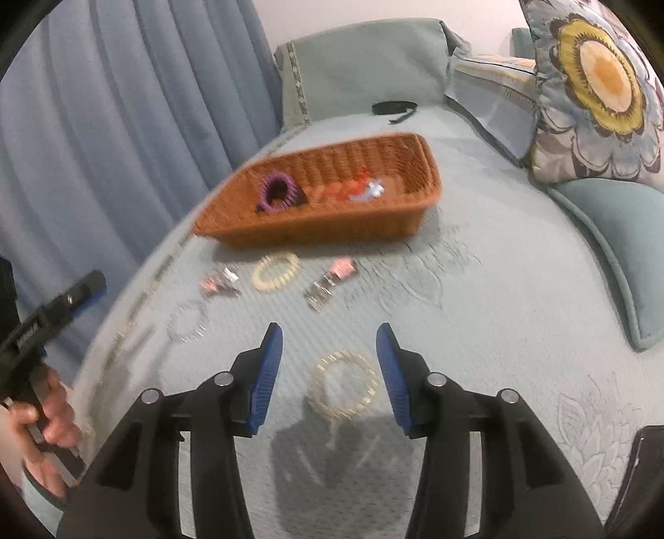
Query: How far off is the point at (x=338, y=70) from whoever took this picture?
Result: It's about 0.871 m away.
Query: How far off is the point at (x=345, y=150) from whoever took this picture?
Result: It's about 0.351 m away.
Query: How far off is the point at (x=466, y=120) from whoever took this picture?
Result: It's about 0.629 m away.
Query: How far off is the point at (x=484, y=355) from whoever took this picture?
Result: It's about 0.154 m away.
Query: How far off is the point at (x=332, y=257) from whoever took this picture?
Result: It's about 0.269 m away.
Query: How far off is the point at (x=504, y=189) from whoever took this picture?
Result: It's about 0.299 m away.
